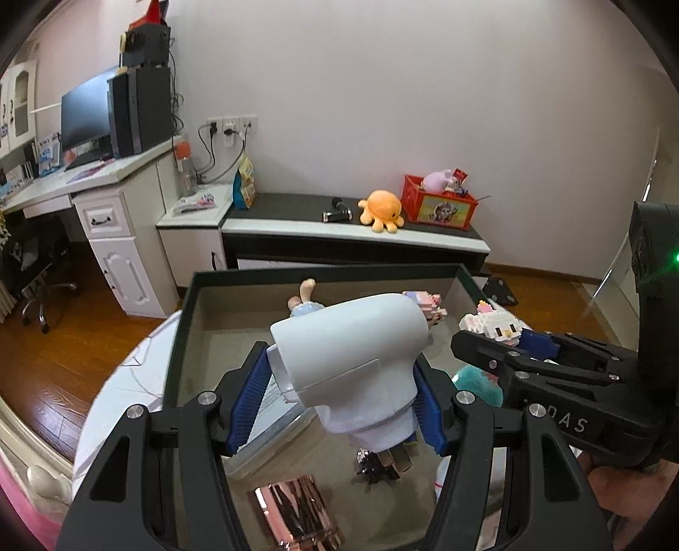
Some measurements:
1. In the real world, how wide is the orange plush octopus near column 380, row 207?
16.6 cm
2. Say which is more distant from the camera: the orange plush octopus near column 380, row 207 or the white figurine near column 500, row 326.
the orange plush octopus
